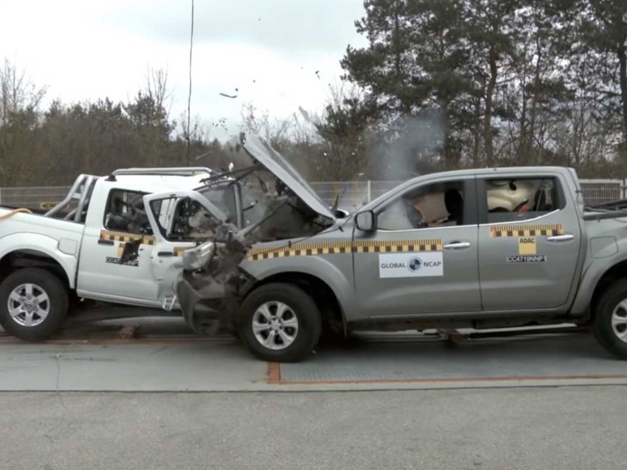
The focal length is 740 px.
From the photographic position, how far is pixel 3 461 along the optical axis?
476cm

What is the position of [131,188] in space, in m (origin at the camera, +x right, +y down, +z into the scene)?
(-2.11, -0.53, 8.71)

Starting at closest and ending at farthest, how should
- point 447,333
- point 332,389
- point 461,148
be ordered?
point 332,389
point 447,333
point 461,148

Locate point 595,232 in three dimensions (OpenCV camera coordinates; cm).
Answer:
(273, -3, 713)

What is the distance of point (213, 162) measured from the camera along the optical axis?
38.6 ft

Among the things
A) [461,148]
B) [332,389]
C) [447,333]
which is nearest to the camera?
[332,389]

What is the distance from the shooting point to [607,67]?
3486cm

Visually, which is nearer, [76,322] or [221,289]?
[221,289]

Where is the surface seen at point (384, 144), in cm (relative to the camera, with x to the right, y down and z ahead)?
(230, -293, 2404)

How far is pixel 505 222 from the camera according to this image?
23.6 ft

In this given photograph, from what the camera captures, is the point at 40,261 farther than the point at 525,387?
Yes

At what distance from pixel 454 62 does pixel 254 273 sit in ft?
71.0

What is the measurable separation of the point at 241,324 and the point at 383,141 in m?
17.9

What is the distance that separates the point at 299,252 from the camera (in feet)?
23.7

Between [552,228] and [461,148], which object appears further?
[461,148]

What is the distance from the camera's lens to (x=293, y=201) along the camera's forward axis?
775 cm

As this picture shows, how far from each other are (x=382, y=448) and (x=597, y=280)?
10.7ft

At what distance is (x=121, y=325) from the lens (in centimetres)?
987

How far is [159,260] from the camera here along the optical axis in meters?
8.08

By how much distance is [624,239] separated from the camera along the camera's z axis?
7.08m

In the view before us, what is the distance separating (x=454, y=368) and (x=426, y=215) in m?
1.52

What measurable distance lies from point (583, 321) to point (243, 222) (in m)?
3.77

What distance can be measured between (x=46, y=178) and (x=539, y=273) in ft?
81.9
